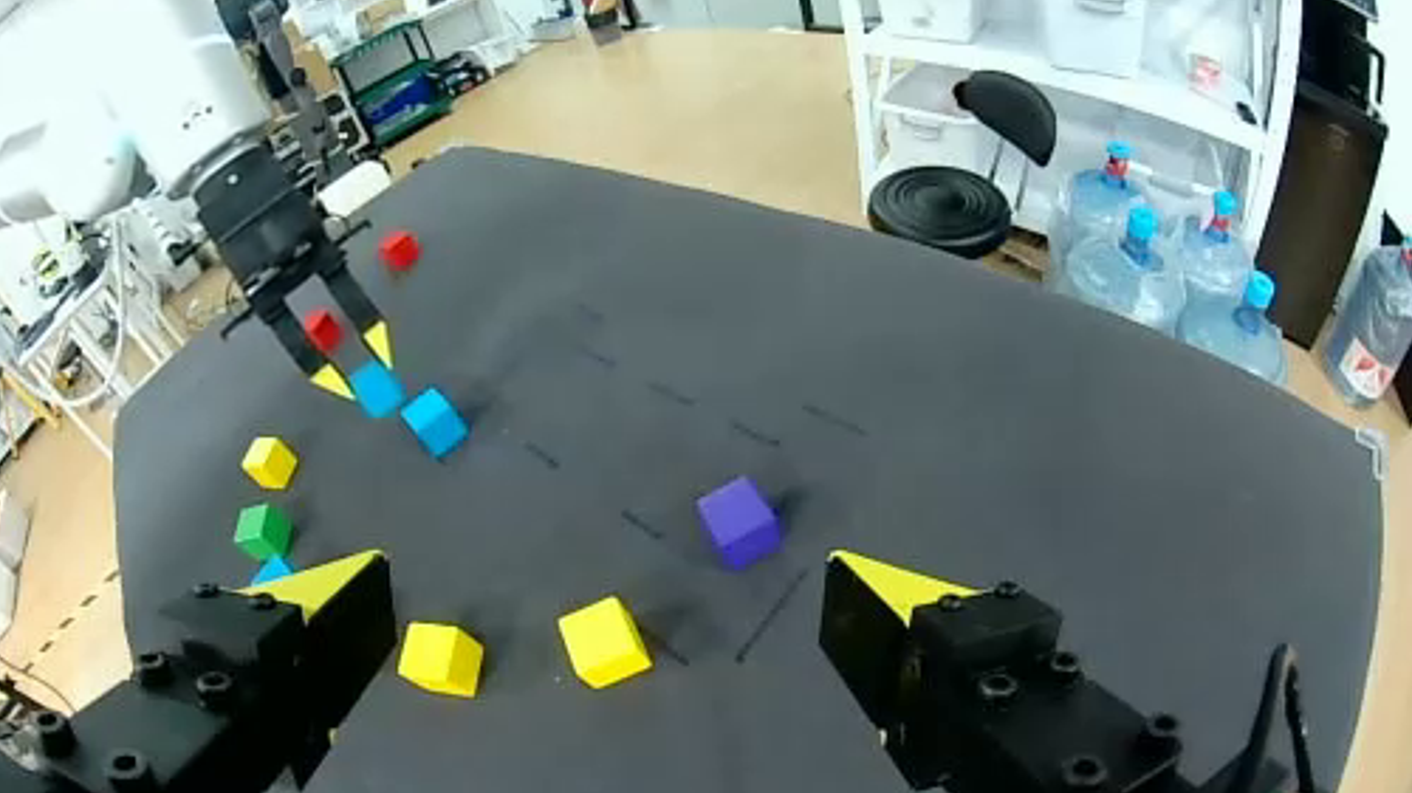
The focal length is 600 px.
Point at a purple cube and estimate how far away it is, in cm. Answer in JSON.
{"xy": [738, 520], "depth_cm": 27.2}
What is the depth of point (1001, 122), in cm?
97.0
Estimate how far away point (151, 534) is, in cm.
42.1
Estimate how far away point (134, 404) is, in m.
0.62
